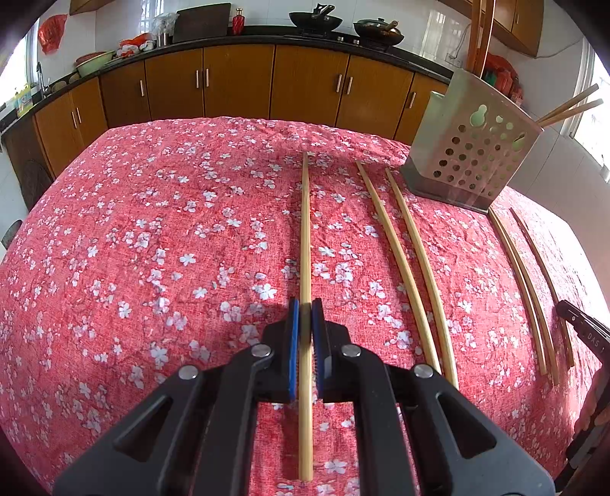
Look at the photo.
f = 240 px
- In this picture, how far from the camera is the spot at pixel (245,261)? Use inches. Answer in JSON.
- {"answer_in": 5.8}
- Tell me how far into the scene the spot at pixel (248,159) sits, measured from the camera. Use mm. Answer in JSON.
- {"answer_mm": 227}
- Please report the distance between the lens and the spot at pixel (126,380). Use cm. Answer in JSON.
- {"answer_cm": 8.7}
